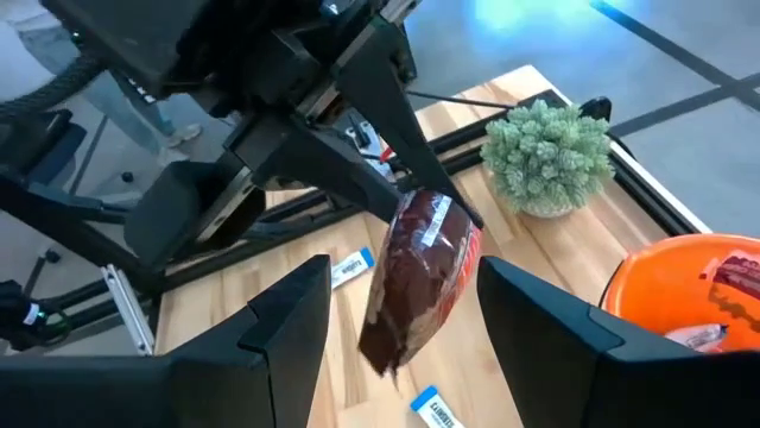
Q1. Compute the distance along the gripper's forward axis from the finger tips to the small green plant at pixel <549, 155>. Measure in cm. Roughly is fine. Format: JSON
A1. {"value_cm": 33}

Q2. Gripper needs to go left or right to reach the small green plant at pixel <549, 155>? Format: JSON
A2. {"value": "right"}

